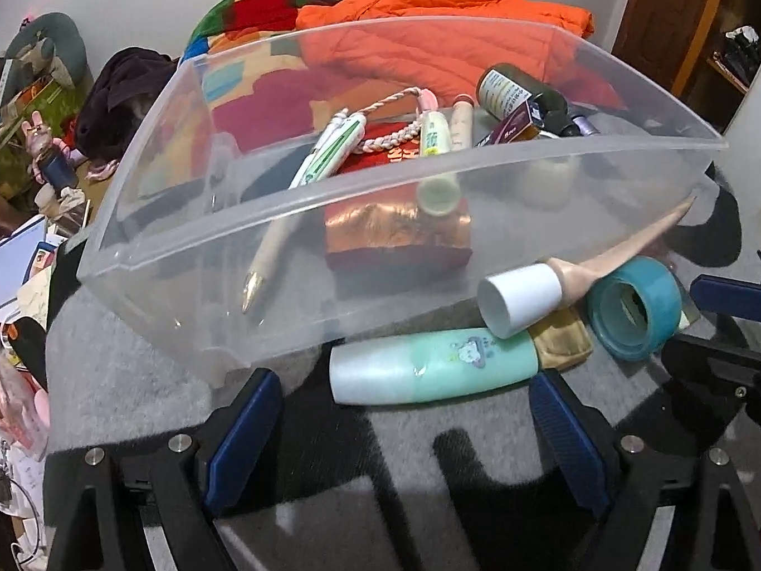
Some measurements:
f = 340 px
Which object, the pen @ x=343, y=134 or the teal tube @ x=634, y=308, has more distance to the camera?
the pen
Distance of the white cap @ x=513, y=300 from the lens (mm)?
101 millimeters
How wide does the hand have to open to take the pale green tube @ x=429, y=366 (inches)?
0.9 inches
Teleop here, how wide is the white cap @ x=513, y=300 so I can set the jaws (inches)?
0.7 inches
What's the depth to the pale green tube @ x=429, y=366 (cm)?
10.8 centimeters
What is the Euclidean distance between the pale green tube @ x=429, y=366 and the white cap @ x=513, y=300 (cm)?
3.4 centimeters
